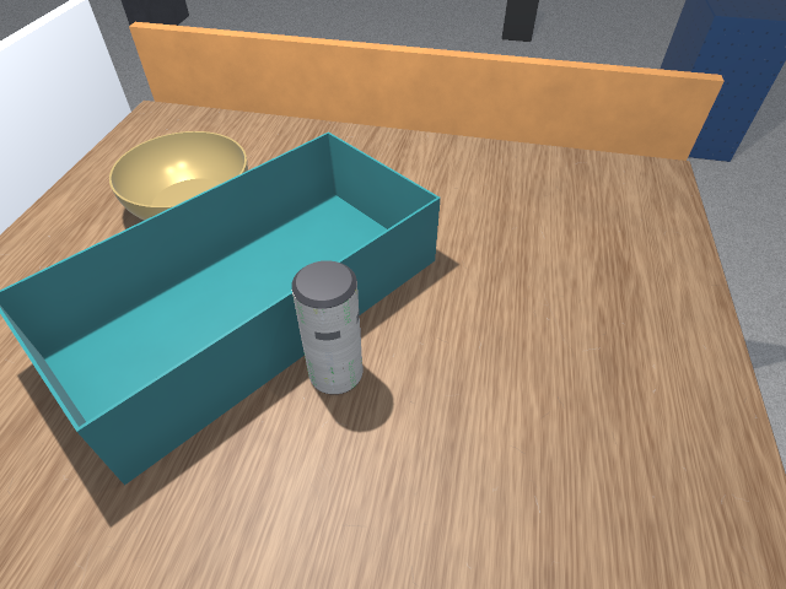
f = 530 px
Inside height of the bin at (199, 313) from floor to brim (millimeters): 91
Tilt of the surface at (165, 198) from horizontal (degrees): 1
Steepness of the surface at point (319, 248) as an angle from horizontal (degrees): 0
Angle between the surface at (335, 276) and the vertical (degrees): 90
